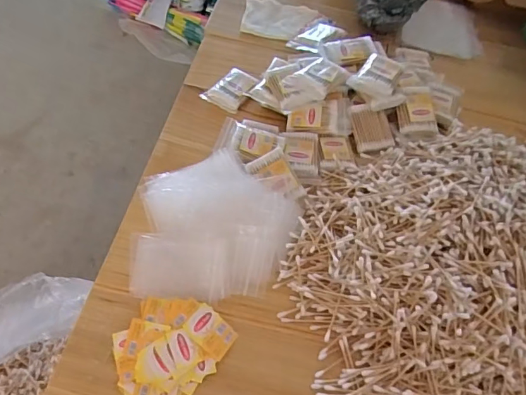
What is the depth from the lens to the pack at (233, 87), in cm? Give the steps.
Opposite edges: (242, 70), (216, 105)
True span across the view ≈ 6.7 cm
Apparent span = √((242 - 216)² + (105 - 70)²) = 44 px
Focal length ≈ 440 px
Distance = focal length × true span / apparent span = 440 × 6.7 / 44 = 67.0 cm
